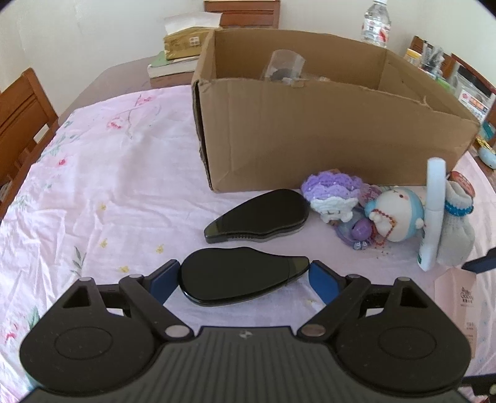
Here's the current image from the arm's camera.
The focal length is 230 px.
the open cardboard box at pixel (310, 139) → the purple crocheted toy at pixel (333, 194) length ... 4.4cm
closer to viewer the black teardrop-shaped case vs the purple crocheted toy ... the black teardrop-shaped case
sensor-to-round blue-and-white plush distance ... 14.8cm
